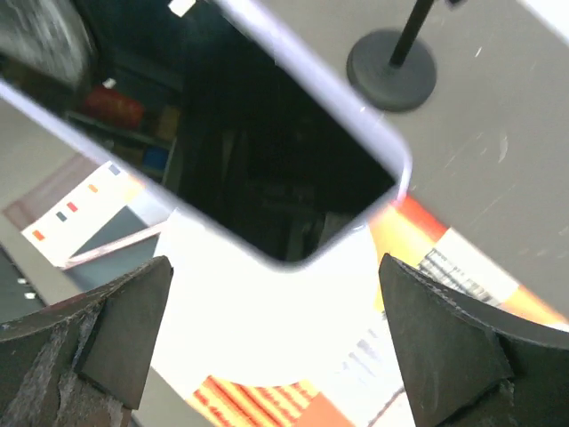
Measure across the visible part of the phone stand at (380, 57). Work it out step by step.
Physical size ~ 10.8 cm
Opposite edges: (347, 59), (432, 55)
Size in pixels = sqrt((432 - 347)**2 + (59 - 55)**2) = 85 px
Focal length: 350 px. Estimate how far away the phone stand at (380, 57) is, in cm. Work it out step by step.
Distance = focal length * physical size / size in pixels = 350 * 10.8 / 85 = 44.5 cm
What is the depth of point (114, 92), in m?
0.118
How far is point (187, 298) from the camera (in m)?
0.321
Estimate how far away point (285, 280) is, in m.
0.349
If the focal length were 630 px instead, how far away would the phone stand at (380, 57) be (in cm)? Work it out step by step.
Distance = focal length * physical size / size in pixels = 630 * 10.8 / 85 = 80.0 cm
